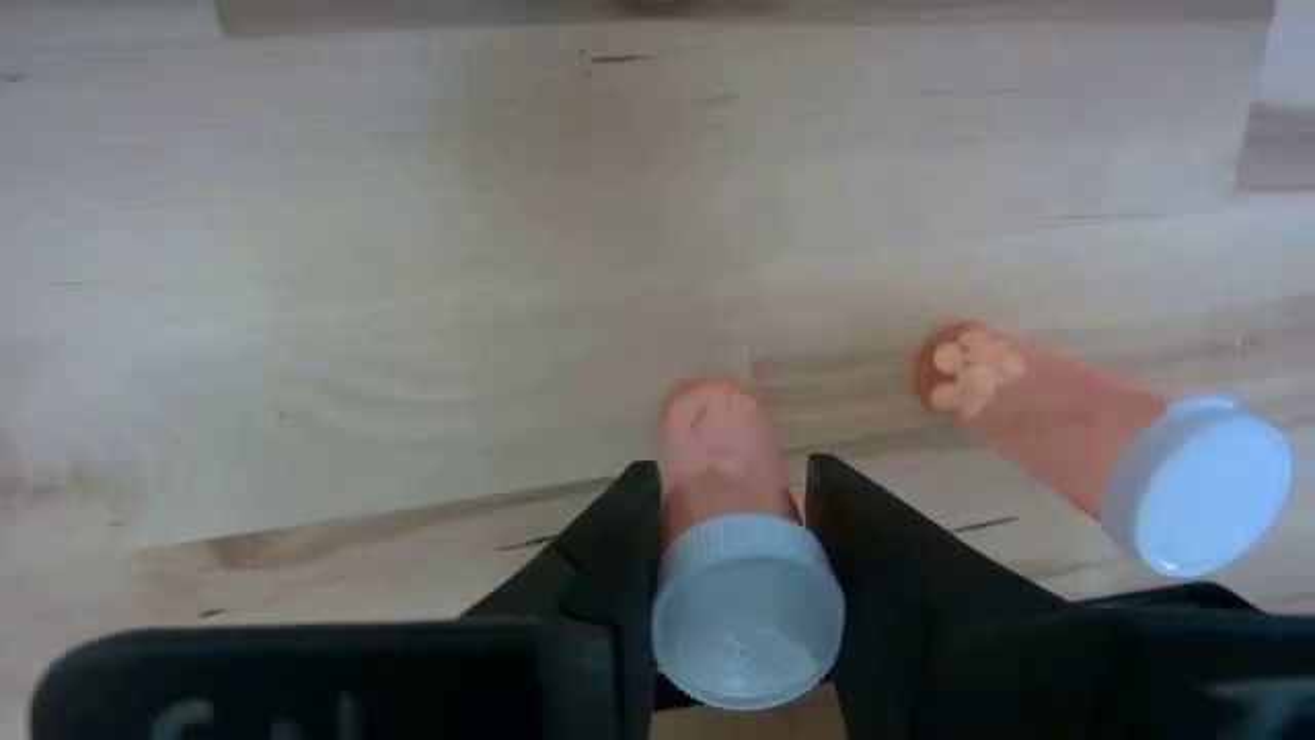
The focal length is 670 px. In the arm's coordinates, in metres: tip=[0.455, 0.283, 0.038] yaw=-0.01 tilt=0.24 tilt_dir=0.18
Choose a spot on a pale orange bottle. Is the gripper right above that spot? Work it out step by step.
Pale orange bottle: pixel (734, 553)
Going straight down, the gripper lands at: (725, 492)
Error right in the image ≈ -0.008 m
Error up in the image ≈ 0.007 m, after correcting for the viewing angle (in raw pixels, the point is below the landing spot)
Image right, in the arm's axes = (cos(yaw), sin(yaw)) = (cos(-0.01), sin(-0.01)) = (1.000, -0.010)
Image up, in the arm's axes = (-sin(yaw), cos(yaw)) = (0.010, 1.000)
Move = error right * image right + error up * image up = -0.008 * (1.000, -0.010) + 0.007 * (0.010, 1.000) = (-0.008, 0.007) m
New position = tip + move = (0.455, 0.283) + (-0.008, 0.007) = (0.447, 0.290) m
Distance to move = sqrt((-0.008)^2 + 0.007^2) = 0.011 m
Lined up (within 0.02 m)? 0.011 < 0.02, so yes
